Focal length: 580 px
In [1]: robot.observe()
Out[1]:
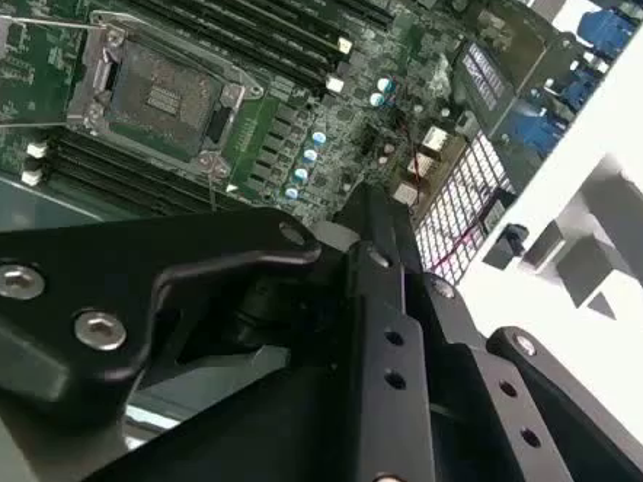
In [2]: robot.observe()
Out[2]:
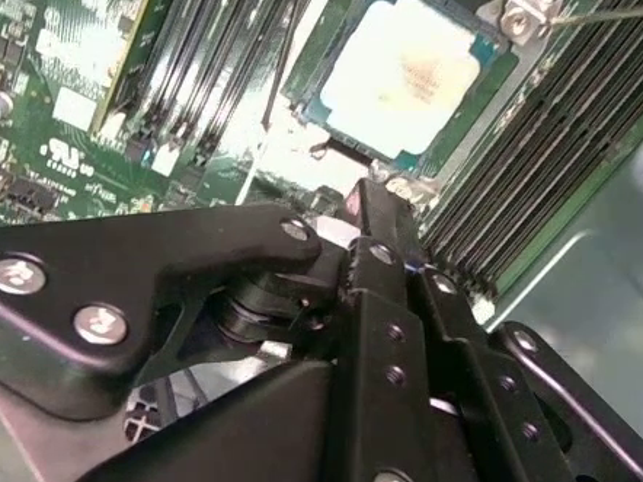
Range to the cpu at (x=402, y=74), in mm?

193 millimeters

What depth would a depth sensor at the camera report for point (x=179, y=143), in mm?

203 millimeters

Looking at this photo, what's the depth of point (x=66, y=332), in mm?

66 millimeters

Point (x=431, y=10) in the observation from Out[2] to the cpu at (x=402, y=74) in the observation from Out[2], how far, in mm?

22 millimeters

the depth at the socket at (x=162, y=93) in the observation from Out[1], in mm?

341 millimeters

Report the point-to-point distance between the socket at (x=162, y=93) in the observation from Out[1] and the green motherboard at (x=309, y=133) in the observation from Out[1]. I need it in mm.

89 millimeters

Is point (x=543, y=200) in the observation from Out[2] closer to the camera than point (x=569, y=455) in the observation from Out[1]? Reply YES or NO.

NO

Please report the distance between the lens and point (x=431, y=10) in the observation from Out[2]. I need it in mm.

184 millimeters

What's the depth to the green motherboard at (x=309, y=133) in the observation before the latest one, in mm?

351 millimeters

